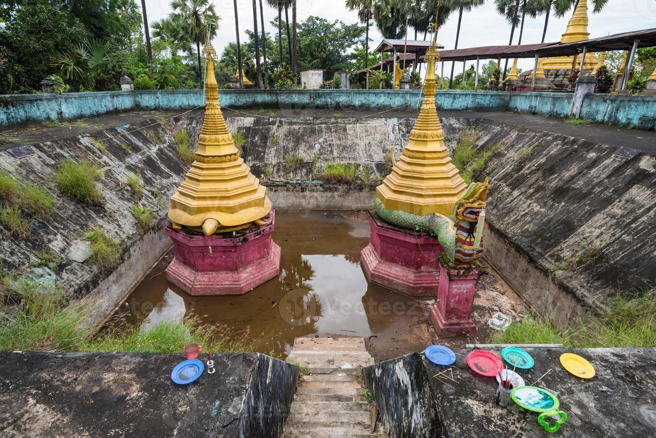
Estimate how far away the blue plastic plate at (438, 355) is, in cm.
303.1
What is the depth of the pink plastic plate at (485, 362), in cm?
293.9
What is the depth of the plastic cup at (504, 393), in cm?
252.5
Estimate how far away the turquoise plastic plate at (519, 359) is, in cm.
301.4
